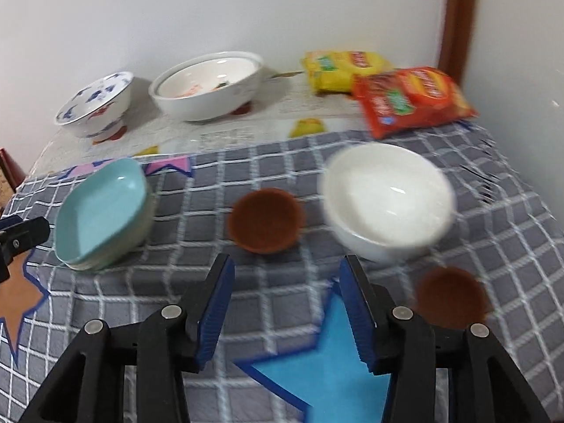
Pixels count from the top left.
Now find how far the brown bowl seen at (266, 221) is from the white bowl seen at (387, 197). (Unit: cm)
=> 10.8 cm
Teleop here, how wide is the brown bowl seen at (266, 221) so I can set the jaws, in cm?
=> 6.4 cm
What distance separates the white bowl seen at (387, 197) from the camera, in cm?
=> 22.9 cm
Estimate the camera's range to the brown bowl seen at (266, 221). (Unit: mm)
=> 225 mm
